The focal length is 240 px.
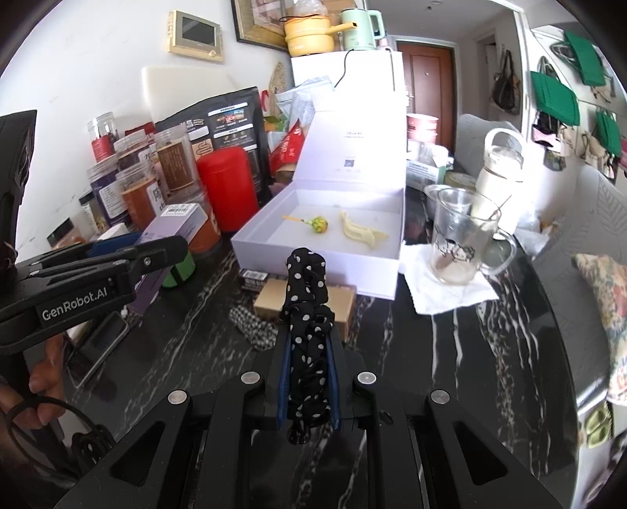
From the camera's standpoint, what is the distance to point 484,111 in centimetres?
187.3

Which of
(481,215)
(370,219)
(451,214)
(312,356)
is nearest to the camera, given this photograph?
(312,356)

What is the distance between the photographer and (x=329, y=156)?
46.1 cm

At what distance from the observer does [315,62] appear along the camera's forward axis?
2.647ft

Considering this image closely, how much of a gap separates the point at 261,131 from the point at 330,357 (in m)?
0.517

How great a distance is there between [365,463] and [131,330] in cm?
34.7

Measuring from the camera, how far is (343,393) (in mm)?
69

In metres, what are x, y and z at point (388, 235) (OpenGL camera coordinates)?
(0.132, 0.053, -0.382)

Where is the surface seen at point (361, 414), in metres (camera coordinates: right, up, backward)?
(0.016, -0.044, -0.062)

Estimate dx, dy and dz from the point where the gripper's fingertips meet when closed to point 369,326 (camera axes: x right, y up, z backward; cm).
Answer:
(6.7, -3.0, -12.8)

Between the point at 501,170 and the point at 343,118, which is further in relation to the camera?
the point at 343,118

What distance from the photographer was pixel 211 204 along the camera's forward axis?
40.8 cm

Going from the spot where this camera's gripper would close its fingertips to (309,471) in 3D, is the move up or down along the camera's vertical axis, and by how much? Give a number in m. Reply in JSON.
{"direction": "down", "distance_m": 0.132}

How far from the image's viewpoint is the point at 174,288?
0.346 m

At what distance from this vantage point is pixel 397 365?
0.707 ft

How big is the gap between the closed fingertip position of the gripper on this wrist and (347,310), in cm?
11.0

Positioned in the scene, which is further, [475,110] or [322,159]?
[475,110]

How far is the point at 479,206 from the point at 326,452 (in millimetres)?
327

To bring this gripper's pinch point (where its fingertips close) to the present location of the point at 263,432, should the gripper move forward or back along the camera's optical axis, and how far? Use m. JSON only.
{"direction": "forward", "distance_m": 0.049}

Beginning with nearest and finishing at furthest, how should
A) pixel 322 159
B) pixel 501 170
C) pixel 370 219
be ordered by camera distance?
pixel 501 170
pixel 370 219
pixel 322 159

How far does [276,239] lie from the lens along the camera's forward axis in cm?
40.8

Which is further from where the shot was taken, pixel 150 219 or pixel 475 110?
pixel 475 110

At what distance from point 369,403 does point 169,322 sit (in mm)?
314

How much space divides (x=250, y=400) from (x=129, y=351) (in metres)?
0.305

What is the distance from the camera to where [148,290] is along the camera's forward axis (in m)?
0.134

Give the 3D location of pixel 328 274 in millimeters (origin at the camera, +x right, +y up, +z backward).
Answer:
(24, -9, -295)

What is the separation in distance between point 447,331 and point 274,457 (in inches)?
8.67
